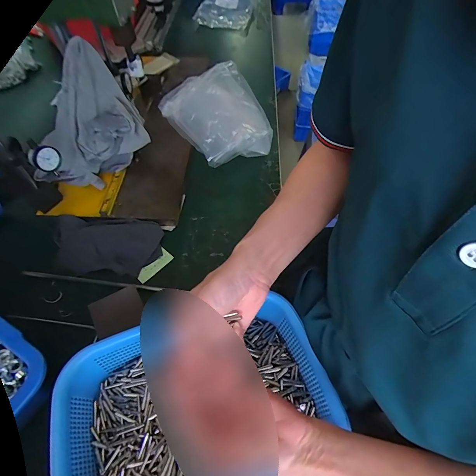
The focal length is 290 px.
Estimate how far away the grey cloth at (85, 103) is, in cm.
52.3
